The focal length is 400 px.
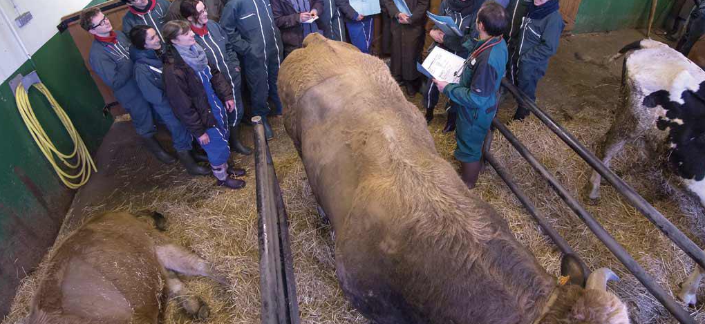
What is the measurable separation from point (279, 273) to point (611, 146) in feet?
13.6

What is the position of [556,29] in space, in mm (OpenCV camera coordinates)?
(2346, -1519, 4345)

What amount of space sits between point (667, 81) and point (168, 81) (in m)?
5.07

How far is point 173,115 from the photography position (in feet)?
14.9

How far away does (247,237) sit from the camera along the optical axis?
4.10 metres

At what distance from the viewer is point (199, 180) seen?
502cm

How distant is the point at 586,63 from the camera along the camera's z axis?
7.31 meters

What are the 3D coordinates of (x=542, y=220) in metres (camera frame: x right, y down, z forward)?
(1.79, 0.55, 3.59)

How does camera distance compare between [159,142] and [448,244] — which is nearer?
[448,244]

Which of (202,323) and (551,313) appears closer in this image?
(551,313)

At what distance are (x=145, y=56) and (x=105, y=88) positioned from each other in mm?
2049

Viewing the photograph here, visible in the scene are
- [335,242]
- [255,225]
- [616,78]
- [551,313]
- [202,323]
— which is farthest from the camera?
[616,78]

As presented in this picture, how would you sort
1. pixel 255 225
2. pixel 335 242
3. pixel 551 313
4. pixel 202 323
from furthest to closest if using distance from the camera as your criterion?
pixel 255 225
pixel 202 323
pixel 335 242
pixel 551 313

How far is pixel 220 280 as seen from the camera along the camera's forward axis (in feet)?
12.4

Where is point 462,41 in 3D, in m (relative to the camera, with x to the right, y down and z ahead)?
(1.30, -1.41, 4.56)

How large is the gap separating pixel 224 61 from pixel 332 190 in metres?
2.44

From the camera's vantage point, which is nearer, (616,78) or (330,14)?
(330,14)

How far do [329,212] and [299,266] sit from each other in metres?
0.81

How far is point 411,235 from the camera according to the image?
238 cm

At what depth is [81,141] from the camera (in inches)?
203

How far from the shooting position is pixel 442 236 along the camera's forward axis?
231cm

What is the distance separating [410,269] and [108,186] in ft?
13.8

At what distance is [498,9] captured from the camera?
3.36 metres
